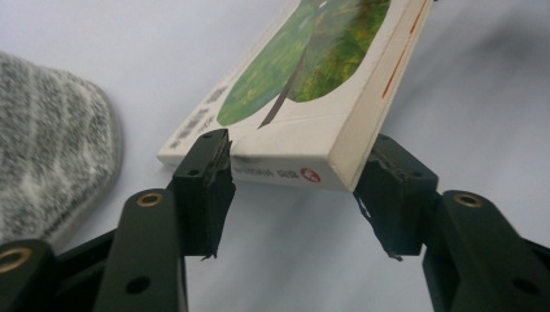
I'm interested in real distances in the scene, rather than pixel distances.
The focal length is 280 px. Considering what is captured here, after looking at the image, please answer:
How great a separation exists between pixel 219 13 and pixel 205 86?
0.077 m

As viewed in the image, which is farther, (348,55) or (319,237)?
(319,237)

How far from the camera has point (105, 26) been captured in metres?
0.226

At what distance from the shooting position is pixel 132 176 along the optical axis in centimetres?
17.6

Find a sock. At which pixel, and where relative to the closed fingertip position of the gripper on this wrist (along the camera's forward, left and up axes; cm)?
[46, 144], offset (2.9, 12.5, 0.8)

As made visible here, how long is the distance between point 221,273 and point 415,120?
168mm

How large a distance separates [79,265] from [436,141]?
0.692 ft

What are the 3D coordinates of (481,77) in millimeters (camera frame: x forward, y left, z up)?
(226, -167, 64)

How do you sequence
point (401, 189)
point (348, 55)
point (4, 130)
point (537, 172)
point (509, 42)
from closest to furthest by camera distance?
point (401, 189), point (348, 55), point (4, 130), point (537, 172), point (509, 42)

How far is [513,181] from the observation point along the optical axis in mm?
188

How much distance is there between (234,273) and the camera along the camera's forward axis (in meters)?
0.156

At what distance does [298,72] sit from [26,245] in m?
0.108

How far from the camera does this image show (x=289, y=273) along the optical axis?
0.517ft

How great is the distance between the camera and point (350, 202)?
0.176m

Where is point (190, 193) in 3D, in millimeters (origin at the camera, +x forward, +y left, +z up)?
(79, 24, -10)

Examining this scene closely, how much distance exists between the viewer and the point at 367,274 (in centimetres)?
15.9

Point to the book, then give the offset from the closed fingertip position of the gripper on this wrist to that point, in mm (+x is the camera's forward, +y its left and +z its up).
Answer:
(311, 98), offset (-13, -3, 22)

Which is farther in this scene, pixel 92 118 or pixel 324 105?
pixel 92 118

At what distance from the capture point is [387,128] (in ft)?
0.657
